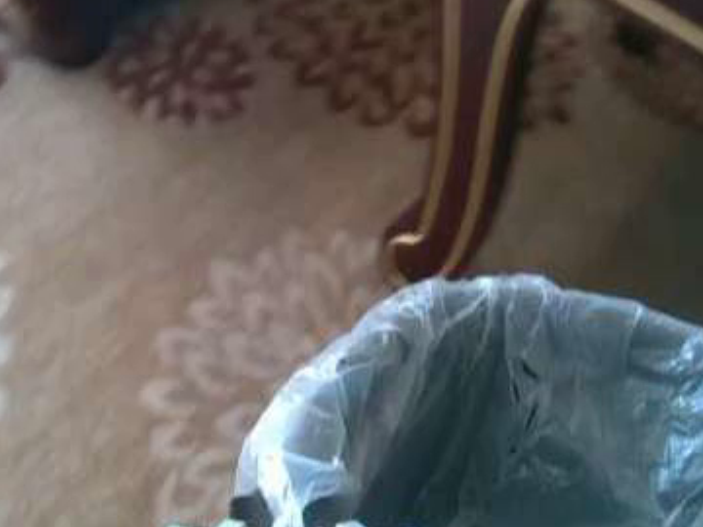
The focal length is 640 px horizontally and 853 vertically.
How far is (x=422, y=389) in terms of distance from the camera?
0.255 metres

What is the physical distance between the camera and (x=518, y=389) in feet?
0.879

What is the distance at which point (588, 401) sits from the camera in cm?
26.5

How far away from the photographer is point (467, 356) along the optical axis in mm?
263

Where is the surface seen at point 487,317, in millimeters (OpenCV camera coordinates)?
(52, 16, 264)

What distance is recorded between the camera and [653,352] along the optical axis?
263mm

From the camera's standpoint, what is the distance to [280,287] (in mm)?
758

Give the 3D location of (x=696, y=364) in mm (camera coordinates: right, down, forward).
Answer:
(128, 29, 260)

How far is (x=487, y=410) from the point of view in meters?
0.270

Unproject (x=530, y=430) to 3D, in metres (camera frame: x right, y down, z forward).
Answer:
(0.071, 0.051, 0.271)

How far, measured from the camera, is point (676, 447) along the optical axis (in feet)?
0.845

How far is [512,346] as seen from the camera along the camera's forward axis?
10.47 inches
